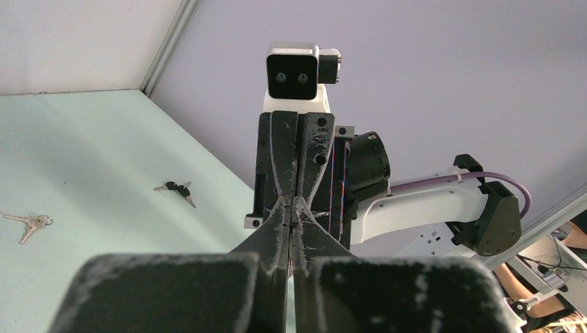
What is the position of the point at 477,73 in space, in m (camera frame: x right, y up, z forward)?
(0.407, 0.208, 0.663)

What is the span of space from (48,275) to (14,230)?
0.081 metres

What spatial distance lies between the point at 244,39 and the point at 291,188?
2.293 feet

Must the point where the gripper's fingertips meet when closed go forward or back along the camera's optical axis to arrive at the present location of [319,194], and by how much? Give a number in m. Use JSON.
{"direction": "forward", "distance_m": 0.074}

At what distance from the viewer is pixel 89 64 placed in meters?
0.666

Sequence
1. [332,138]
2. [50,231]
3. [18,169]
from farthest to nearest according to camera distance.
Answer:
1. [18,169]
2. [50,231]
3. [332,138]

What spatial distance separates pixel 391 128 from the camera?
74.4cm

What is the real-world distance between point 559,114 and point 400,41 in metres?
0.378

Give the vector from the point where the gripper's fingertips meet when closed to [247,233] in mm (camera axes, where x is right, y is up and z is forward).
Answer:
(-110, -134, 537)

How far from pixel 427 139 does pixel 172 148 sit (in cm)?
63.3

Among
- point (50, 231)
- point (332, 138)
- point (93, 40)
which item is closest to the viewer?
point (332, 138)

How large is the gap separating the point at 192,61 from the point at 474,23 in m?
0.708

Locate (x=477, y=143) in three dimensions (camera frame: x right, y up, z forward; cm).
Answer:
(43.1, 5.4, 70.2)

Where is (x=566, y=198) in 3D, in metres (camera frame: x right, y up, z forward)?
(0.626, -0.072, 0.682)

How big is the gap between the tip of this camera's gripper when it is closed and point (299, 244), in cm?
6.2

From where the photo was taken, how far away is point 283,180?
0.197 metres

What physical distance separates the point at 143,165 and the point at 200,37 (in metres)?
0.399

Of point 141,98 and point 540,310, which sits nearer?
point 141,98

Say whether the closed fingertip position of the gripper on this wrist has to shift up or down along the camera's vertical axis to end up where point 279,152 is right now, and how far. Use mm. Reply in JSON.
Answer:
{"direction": "up", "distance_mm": 29}

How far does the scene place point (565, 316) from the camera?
1.127 m

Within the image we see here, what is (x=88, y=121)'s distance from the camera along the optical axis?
2.066 ft

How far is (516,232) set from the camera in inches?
15.56

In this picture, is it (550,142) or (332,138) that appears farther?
(550,142)

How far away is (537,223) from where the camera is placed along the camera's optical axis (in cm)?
71.1

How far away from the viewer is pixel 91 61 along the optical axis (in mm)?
665

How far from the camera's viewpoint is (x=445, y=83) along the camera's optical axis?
0.685 meters

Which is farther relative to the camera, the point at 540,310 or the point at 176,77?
the point at 540,310
